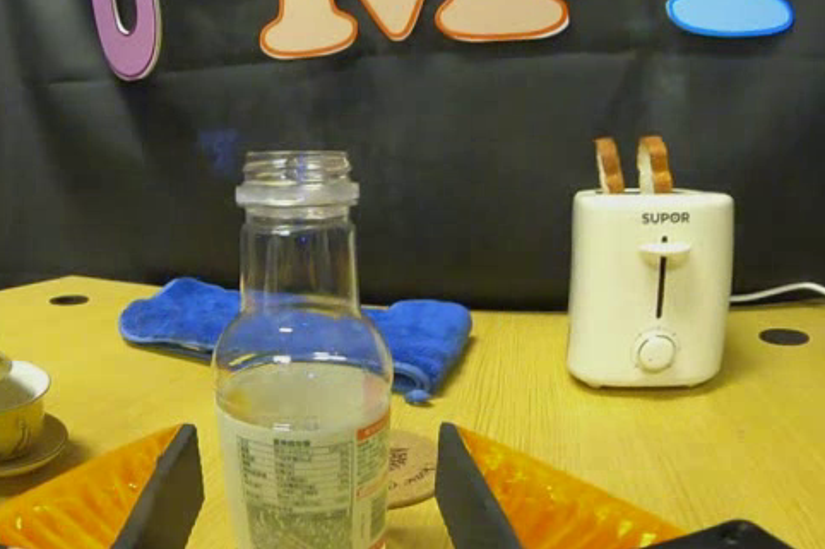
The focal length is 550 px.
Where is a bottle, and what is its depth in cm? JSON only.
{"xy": [300, 356], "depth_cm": 15.3}
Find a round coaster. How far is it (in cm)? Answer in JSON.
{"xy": [413, 459], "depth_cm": 28.0}
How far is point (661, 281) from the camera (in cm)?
33.0
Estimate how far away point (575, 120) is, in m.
0.550
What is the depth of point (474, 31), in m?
0.575
